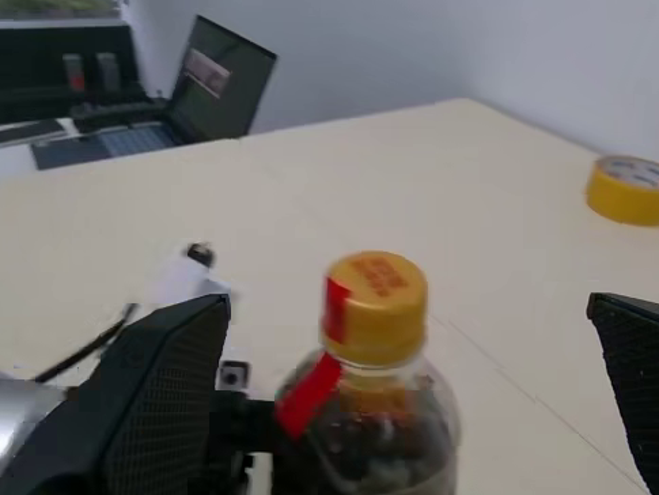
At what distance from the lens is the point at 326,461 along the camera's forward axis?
15.8 centimetres

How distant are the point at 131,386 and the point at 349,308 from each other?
0.078 m

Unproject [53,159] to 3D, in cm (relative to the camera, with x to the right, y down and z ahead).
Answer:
(-47.1, -15.0, 93.5)

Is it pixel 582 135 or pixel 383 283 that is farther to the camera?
pixel 582 135

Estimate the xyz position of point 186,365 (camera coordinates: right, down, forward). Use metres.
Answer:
(-0.021, 0.018, 0.081)

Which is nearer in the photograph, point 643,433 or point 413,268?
point 643,433

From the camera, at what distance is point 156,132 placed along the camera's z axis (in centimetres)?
103.7

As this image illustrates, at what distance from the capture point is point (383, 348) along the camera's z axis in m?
0.141

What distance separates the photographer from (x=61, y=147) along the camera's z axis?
0.968 m

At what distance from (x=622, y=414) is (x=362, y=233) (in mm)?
409

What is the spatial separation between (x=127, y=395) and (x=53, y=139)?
1069 mm

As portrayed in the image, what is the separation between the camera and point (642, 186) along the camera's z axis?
0.509m

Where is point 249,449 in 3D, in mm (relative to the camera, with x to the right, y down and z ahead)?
(-27, 68, 179)

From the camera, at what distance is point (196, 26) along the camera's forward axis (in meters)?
1.026

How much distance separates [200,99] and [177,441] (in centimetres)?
99.3

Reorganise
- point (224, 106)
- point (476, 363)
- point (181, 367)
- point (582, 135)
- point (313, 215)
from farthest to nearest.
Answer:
point (224, 106) → point (582, 135) → point (313, 215) → point (476, 363) → point (181, 367)

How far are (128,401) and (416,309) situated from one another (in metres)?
0.089

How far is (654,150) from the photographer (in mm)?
625

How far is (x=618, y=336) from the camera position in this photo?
0.297ft

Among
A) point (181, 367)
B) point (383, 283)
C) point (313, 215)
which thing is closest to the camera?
point (181, 367)

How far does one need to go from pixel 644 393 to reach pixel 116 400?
0.077 meters

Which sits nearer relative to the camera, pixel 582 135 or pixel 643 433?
pixel 643 433

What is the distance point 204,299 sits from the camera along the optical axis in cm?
9.6
